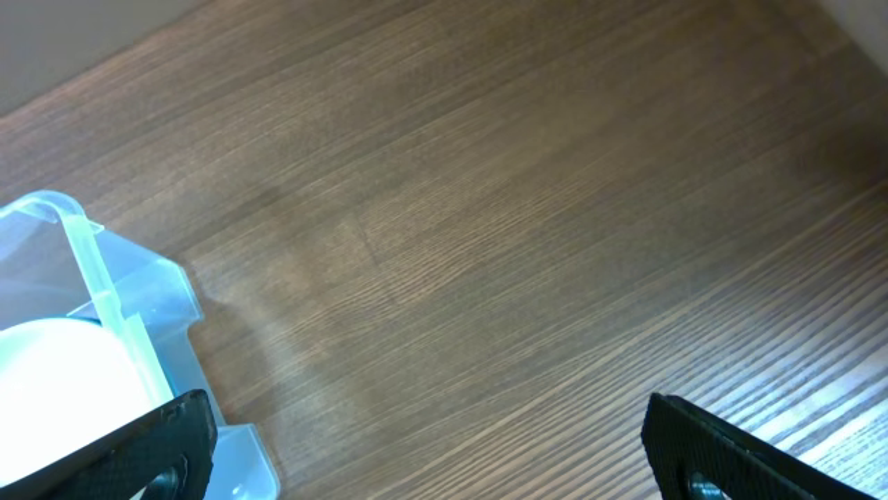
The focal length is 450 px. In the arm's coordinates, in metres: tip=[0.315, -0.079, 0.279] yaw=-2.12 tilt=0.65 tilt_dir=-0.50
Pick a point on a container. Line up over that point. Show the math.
Container: pixel (121, 296)
Where the gripper would land: (453, 366)
Error right in the image ≈ -0.211 m
Error up in the image ≈ 0.044 m
Image right, in the arm's axes = (cos(yaw), sin(yaw)) = (cos(-2.12), sin(-2.12)) = (-0.522, -0.853)
Image up, in the arm's axes = (-sin(yaw), cos(yaw)) = (0.853, -0.522)
Move = error right × image right + error up × image up = -0.211 × (-0.522, -0.853) + 0.044 × (0.853, -0.522) = (0.148, 0.157) m
Goal = tip + move = (0.315, -0.079) + (0.148, 0.157) = (0.463, 0.078) m
Length of the move = √(0.148² + 0.157²) = 0.216 m
Already lined up (within 0.02 m)? 0.216 ≥ 0.02, so no
